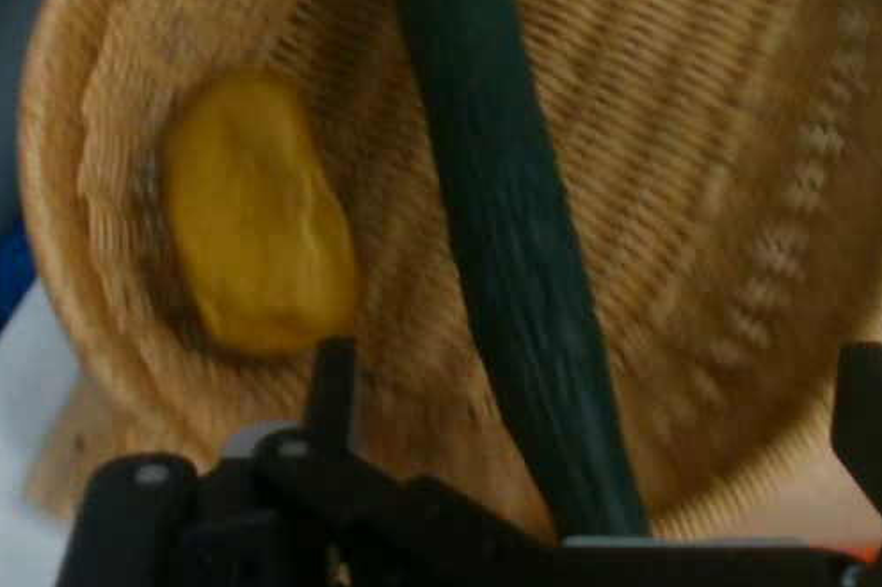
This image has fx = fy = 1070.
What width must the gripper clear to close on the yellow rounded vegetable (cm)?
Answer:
A gripper closing on the yellow rounded vegetable needs an opening of about 4.9 centimetres.
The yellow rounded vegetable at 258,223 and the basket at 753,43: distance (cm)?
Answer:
The 3D distance between the yellow rounded vegetable at 258,223 and the basket at 753,43 comes to 18.3 centimetres.
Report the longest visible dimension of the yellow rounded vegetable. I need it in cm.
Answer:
Physically, the yellow rounded vegetable is about 8.6 centimetres in length.
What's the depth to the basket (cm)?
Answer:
The basket has a depth from the camera of 37.5 centimetres.
